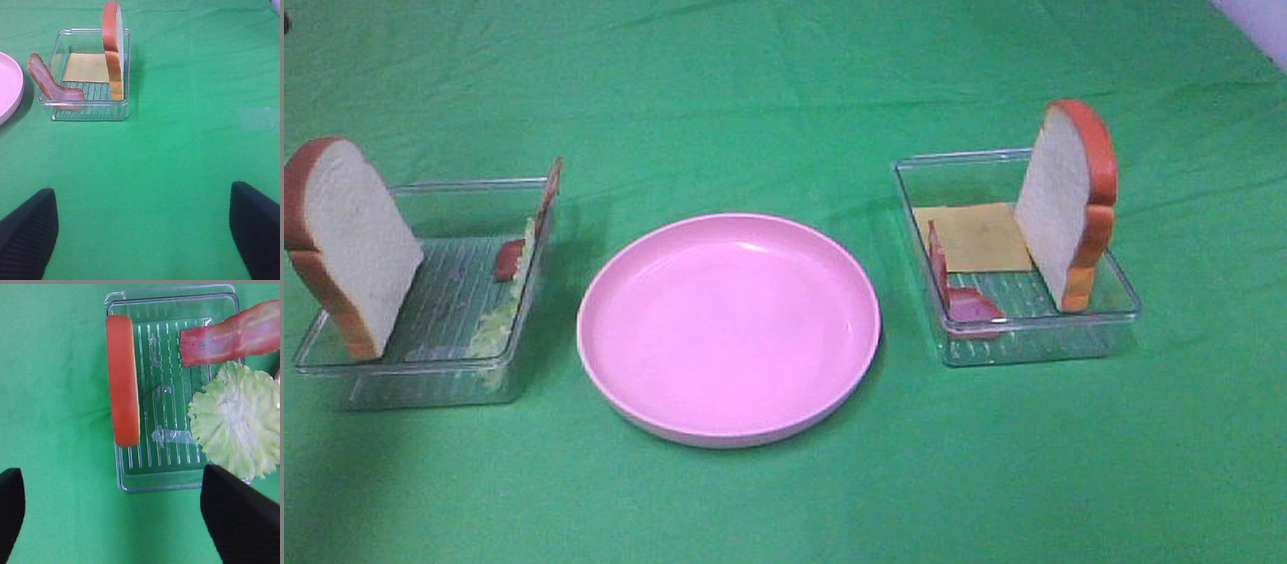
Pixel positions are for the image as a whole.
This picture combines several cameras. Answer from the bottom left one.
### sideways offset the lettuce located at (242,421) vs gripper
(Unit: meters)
Probably 0.132 meters right.

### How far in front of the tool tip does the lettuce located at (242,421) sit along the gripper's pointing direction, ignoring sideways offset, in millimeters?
I'd say 163 millimeters.

